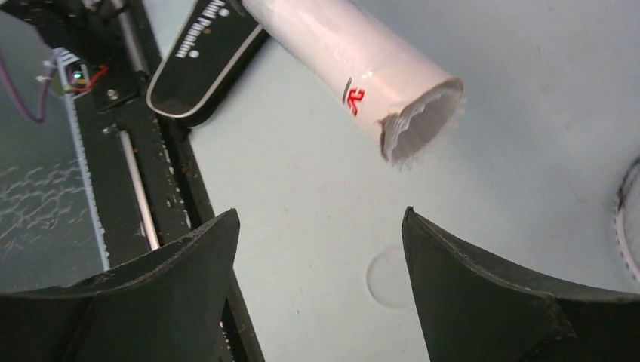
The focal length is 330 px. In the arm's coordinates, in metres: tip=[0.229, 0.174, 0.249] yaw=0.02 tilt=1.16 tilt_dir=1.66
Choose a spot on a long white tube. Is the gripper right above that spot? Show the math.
Long white tube: at (398, 93)
Going straight down, the gripper lands at: (351, 248)
Gap right in the picture ≈ 0.043 m
Gap up in the picture ≈ 0.075 m
Picture right, in the arm's axes = (cos(yaw), sin(yaw)) = (cos(0.02), sin(0.02)) = (1.000, 0.020)
Picture up, in the arm's axes = (-sin(yaw), cos(yaw)) = (-0.020, 1.000)
Move = gap right × picture right + gap up × picture up = 0.043 × (1.000, 0.020) + 0.075 × (-0.020, 1.000) = (0.041, 0.076) m
Target = tip + move = (0.229, 0.174) + (0.041, 0.076) = (0.270, 0.250) m
Distance to move = √(0.041² + 0.076²) = 0.086 m
Lined up (within 0.02 m)? 0.086 ≥ 0.02, so no
